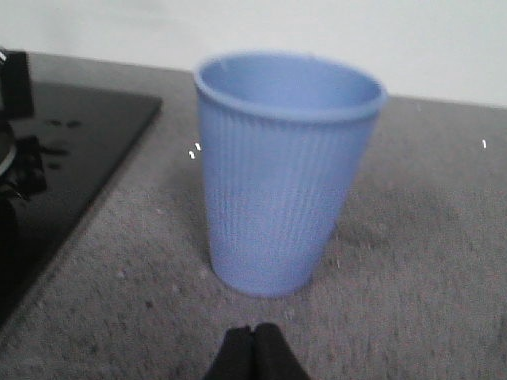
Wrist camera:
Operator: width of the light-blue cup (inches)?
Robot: 2.6 inches.
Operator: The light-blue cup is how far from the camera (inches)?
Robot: 7.1 inches.
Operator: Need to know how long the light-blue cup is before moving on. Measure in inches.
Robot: 4.6 inches.
